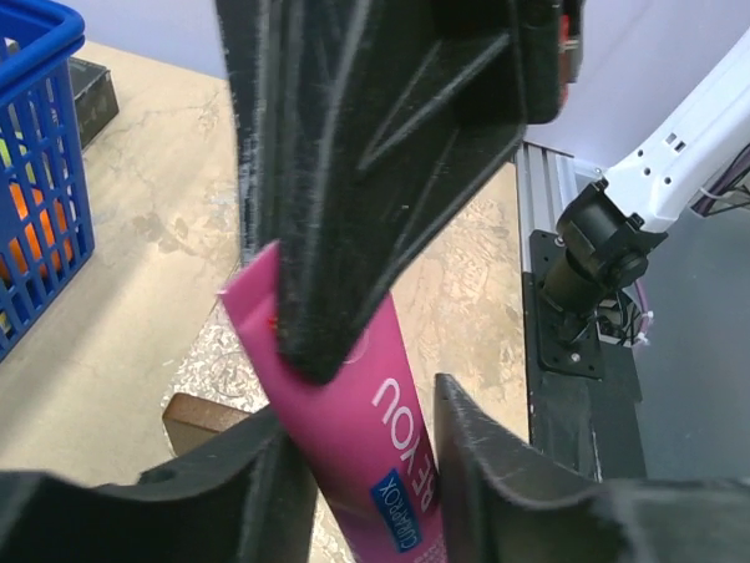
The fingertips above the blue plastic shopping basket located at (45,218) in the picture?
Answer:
no
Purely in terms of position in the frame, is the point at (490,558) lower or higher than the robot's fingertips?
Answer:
lower
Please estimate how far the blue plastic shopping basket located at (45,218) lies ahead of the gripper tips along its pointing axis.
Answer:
20.5 centimetres
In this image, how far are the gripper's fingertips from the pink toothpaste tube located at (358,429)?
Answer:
5.0 centimetres
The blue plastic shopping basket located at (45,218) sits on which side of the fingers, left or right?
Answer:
left
